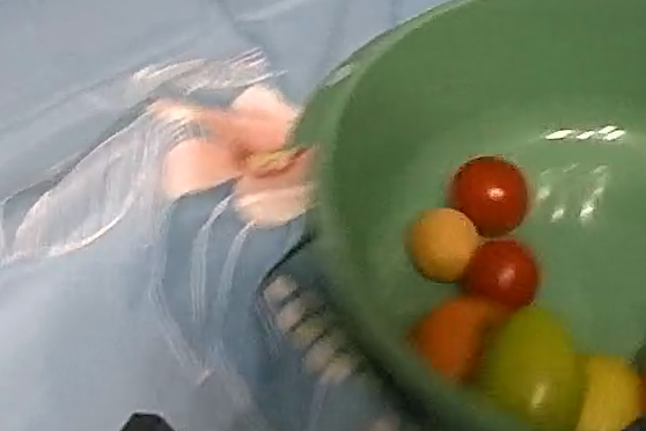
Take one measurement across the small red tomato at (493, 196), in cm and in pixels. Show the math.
True size ~ 3.1 cm
Edges: (463, 165), (519, 222)
Apparent size = sqrt((519 - 463)**2 + (222 - 165)**2) = 80 px
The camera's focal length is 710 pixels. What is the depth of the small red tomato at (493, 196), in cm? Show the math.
Distance = focal length * true size / apparent size = 710 * 3.1 / 80 = 27.5 cm
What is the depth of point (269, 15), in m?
0.381
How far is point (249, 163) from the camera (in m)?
0.290
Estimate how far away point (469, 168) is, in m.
0.277
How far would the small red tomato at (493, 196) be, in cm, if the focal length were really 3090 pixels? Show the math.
Distance = focal length * true size / apparent size = 3090 * 3.1 / 80 = 119.7 cm
